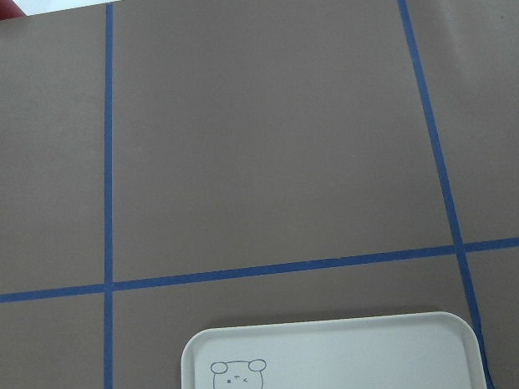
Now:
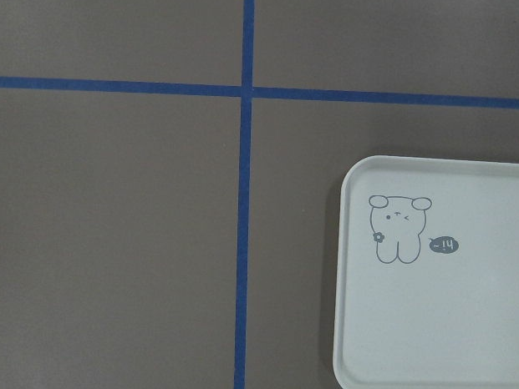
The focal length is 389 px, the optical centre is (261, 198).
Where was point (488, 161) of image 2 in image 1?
[314, 318]
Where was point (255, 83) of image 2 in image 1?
[115, 279]
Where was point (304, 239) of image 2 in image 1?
out of view
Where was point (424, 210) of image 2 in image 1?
[260, 371]
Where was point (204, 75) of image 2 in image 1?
[76, 279]
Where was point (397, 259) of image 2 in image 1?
out of view
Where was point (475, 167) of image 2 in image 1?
[299, 326]
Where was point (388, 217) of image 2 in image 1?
[228, 381]
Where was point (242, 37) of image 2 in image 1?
[104, 245]
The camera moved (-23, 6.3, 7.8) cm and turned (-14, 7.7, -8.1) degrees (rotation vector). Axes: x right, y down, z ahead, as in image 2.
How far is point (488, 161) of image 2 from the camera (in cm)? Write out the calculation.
Match in image 1: (314, 318)
Lens distortion: small
Corrected for the turn = (314, 318) rotated by (14, -7.7, 8.1) degrees = (250, 221)
Disparity in x = 250 - 488 = -238 px
Pixels from centre = 250 - 261 = -11 px
Depth = (focal length × move right - pixels from centre × move ahead) / disparity = (389 × (-23) - (-11) × 7.8) / (-238) = (-8947 - (-85.8)) / (-238) = -8861.2 / (-238) = 37.2 cm
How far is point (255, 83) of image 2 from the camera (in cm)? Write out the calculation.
Match in image 1: (115, 279)
Lens distortion: small
Corrected for the turn = (115, 279) rotated by (14, -7.7, 8.1) degrees = (51, 159)
Disparity in x = 51 - 255 = -204 px
Pixels from centre = 51 - 261 = -210 px
Depth = (focal length × move right - pixels from centre × move ahead) / disparity = (389 × (-23) - (-210) × 7.8) / (-204) = (-8947 - (-1638)) / (-204) = -7309 / (-204) = 35.8 cm
